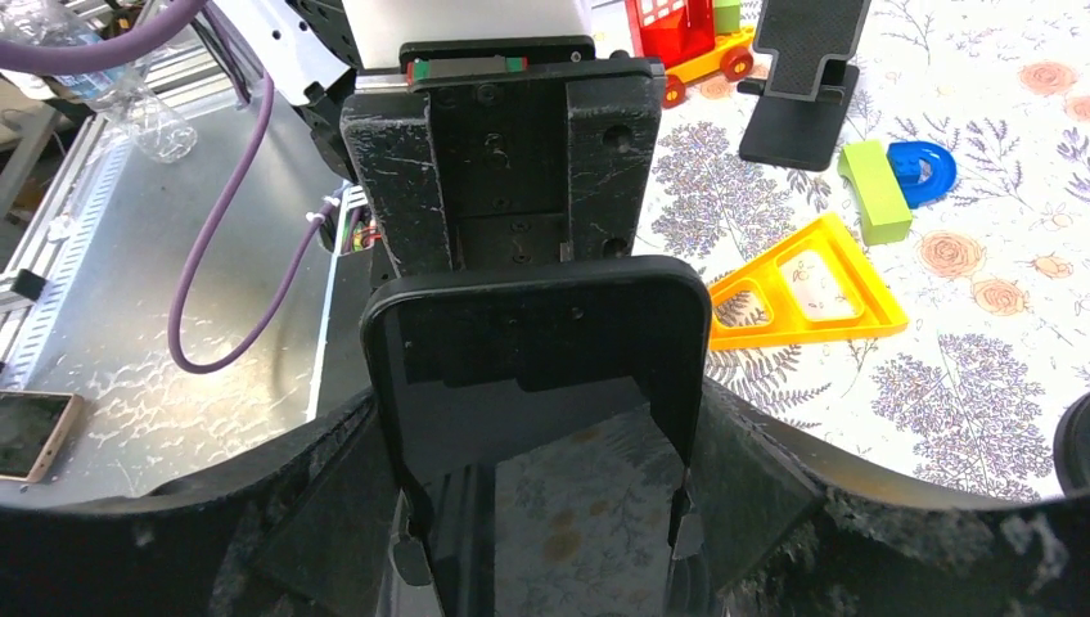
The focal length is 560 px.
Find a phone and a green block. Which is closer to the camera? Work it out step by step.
Phone: pixel (39, 414), depth ~ 50.1 cm
Green block: pixel (864, 167), depth ~ 39.1 cm
Comparison: 39.1 < 50.1
Closer to the camera: green block
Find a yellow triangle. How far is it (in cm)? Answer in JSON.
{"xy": [879, 320], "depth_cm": 35.3}
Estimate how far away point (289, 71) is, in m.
0.373
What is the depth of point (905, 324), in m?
0.342
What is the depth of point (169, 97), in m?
0.766
